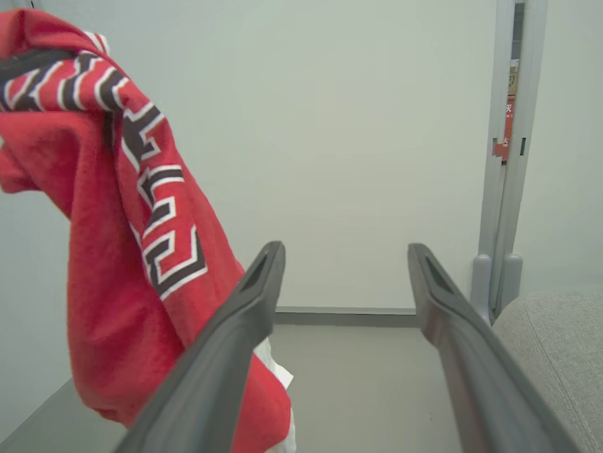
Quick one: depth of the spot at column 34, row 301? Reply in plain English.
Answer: 26.3 inches, roughly.
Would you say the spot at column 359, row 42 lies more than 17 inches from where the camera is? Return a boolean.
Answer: True
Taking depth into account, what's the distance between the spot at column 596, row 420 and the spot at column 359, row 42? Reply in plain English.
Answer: 25.2 inches
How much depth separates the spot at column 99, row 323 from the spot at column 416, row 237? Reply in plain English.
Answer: Close to 21.3 inches.
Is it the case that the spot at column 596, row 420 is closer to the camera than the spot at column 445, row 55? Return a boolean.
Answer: True
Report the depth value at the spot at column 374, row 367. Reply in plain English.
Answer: Approximately 27.8 inches.
